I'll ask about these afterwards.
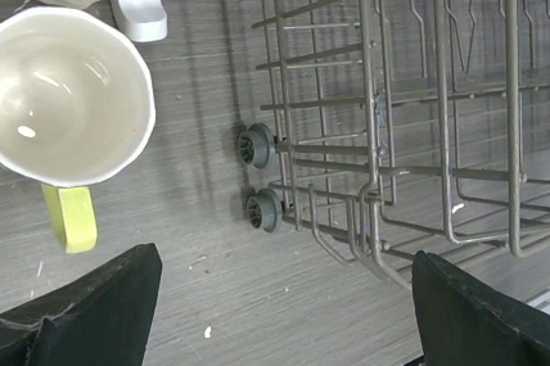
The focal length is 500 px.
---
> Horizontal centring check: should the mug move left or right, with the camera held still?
Right
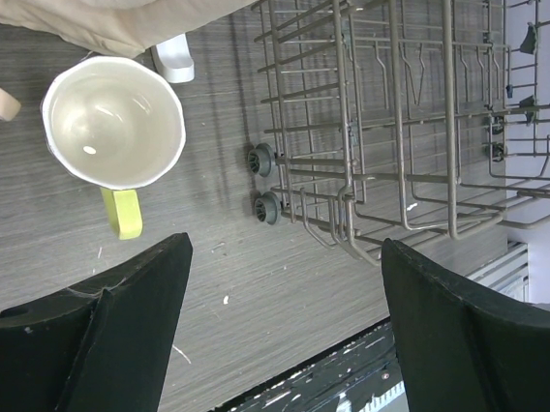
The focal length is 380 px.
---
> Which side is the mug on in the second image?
Left
